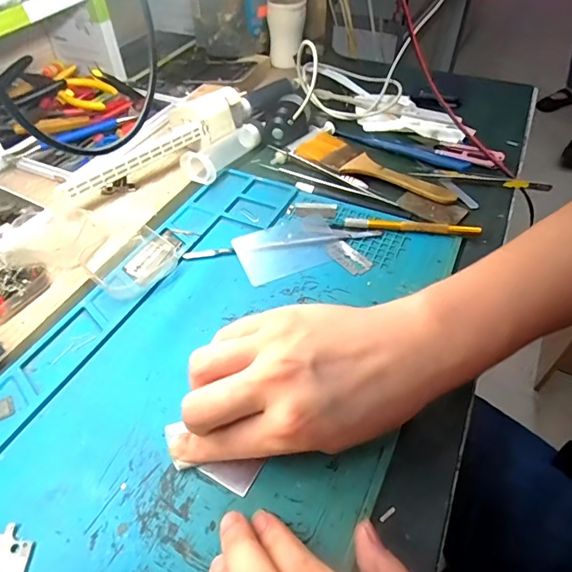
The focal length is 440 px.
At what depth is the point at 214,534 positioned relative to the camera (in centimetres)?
23.0

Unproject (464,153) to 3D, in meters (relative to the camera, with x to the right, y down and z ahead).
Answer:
(0.187, -0.139, 0.460)

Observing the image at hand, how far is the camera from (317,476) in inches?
9.76

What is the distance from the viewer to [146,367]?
0.298 metres

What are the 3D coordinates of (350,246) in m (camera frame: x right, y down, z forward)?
(0.055, -0.033, 0.373)

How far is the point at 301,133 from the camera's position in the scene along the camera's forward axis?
480mm

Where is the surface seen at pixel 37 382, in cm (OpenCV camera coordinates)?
(-16.4, 6.4, 29.0)

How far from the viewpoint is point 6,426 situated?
269mm

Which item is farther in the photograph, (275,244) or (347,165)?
(347,165)

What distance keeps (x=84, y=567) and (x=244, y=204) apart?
30.1 cm

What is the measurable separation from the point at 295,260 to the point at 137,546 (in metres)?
0.225

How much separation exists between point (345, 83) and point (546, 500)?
53.1 centimetres

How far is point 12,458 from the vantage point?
0.848ft

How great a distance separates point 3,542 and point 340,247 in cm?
29.3

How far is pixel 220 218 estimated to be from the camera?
402 mm

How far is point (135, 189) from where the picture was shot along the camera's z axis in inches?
17.56

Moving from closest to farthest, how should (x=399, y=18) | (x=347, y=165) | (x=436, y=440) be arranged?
(x=436, y=440) < (x=347, y=165) < (x=399, y=18)

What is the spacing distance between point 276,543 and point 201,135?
38.6cm

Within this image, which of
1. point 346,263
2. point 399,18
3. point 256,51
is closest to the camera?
point 346,263

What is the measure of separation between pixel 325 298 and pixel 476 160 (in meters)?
0.243

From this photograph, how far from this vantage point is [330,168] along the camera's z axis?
17.22 inches

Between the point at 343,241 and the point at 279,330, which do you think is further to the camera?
the point at 343,241

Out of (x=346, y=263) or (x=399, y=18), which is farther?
(x=399, y=18)
